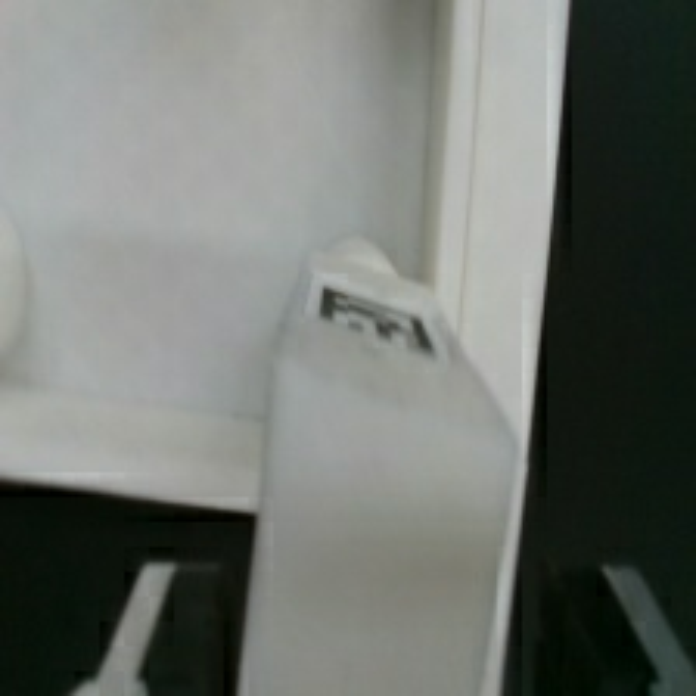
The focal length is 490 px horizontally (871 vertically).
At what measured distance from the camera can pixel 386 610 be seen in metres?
0.073

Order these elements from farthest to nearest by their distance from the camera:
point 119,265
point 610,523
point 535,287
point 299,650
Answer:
point 610,523, point 119,265, point 535,287, point 299,650

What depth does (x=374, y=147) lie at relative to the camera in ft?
0.472

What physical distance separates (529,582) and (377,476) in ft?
0.392

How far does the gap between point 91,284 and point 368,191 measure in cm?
8.3

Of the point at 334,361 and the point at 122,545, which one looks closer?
the point at 334,361

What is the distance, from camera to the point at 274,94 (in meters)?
0.141

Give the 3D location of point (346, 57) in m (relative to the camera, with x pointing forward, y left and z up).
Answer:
(0.140, 0.002, 0.046)

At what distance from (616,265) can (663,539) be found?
0.195 feet

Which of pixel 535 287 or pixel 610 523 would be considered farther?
pixel 610 523

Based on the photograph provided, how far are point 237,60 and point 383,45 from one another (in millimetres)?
41

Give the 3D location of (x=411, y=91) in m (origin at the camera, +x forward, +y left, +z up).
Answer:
(0.142, -0.017, 0.041)

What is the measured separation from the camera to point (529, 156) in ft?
0.392

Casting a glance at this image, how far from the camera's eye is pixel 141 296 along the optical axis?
0.146m

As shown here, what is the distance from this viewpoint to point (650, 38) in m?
0.146

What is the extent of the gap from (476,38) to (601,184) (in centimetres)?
6.0

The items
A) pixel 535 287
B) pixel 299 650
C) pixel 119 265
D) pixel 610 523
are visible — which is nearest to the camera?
pixel 299 650

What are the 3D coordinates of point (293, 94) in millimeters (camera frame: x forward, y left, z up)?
(141, 17, 40)

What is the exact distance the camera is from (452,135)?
122 millimetres

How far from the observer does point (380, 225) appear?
14.7cm

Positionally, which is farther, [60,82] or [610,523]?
[610,523]

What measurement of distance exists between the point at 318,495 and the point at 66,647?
0.446 feet

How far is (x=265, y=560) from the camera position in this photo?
7.1cm
